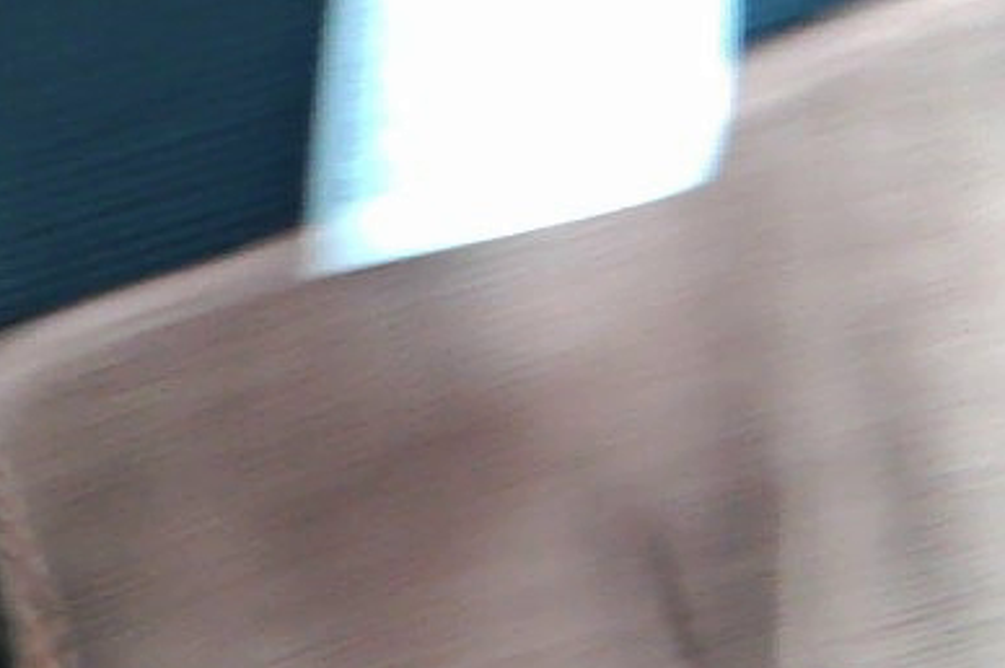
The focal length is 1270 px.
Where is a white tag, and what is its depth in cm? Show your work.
Pixel: (529, 58)
Edges: (319, 86), (733, 78)
Size in pixels = sqrt((733 - 319)^2 + (86 - 78)^2) = 414 px
Actual size ≈ 4.1 cm
Depth = focal length * actual size / size in pixels = 1270 * 4.1 / 414 = 12.6 cm
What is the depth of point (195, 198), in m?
0.119
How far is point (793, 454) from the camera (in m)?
0.135
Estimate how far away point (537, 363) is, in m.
0.127
